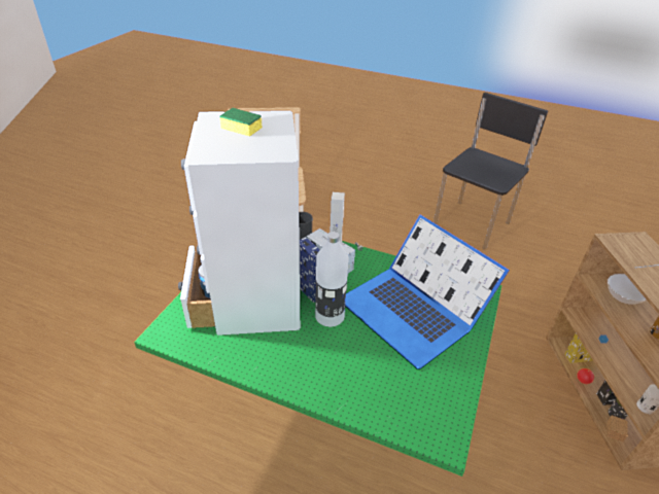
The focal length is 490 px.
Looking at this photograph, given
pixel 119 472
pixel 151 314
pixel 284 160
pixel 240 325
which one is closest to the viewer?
pixel 284 160

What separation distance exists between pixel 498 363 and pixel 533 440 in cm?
42.8

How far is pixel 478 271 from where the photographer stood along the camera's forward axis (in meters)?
1.456

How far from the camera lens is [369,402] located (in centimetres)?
126.4

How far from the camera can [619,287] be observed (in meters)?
2.294

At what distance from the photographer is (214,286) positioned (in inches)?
51.22

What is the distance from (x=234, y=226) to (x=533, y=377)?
76.72 inches

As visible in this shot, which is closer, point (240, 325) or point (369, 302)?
point (240, 325)

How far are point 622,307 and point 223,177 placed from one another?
195.7 centimetres

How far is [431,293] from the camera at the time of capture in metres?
1.542

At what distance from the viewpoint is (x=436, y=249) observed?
154.9cm

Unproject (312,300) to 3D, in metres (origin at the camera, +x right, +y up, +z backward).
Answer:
(-0.053, -0.165, -1.530)

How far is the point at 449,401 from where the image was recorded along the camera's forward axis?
1.274 meters

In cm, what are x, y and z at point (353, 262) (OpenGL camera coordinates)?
(8.1, -5.3, -163.9)

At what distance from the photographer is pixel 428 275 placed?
1555 millimetres

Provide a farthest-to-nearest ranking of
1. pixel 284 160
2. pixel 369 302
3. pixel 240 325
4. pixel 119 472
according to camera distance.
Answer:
pixel 119 472
pixel 369 302
pixel 240 325
pixel 284 160

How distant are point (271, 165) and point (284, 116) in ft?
0.779

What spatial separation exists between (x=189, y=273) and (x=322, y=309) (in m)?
0.401

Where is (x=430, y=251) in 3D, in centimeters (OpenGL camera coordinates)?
(32.2, -1.5, -155.9)

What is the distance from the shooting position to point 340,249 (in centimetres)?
131.3

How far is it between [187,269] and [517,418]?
172.5 cm

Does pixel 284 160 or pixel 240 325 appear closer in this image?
pixel 284 160
